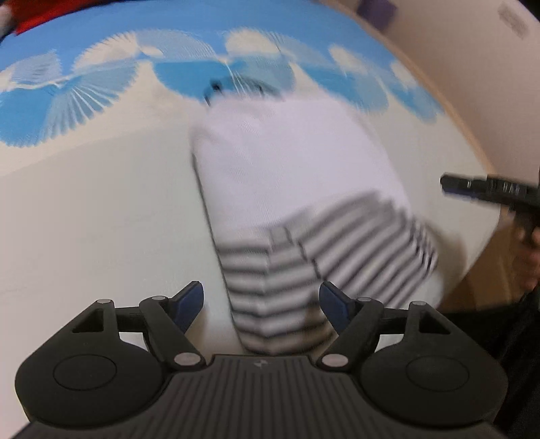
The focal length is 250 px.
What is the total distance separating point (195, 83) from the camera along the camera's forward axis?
0.345m

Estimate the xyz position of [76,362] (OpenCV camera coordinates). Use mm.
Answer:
(-51, 38, 47)

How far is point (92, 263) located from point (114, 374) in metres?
0.199

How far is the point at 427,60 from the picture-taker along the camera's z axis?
2.982 feet

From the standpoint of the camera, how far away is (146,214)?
240 millimetres

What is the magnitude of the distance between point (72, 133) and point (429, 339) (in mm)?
388

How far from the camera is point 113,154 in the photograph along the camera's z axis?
253 millimetres

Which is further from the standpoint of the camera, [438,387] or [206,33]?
[206,33]

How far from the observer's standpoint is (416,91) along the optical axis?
2.174 ft

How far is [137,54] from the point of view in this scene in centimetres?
34.4

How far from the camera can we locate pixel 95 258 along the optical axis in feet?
0.668

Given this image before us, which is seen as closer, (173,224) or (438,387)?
(438,387)

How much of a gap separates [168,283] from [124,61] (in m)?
0.397

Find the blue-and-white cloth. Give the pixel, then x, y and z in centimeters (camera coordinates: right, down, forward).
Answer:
(101, 186), at (-17.8, -4.3, 23.4)

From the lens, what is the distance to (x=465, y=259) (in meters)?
0.391

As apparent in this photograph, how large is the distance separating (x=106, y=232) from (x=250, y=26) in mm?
607

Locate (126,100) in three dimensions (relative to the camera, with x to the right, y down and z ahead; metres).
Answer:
(-0.198, -0.181, 0.293)
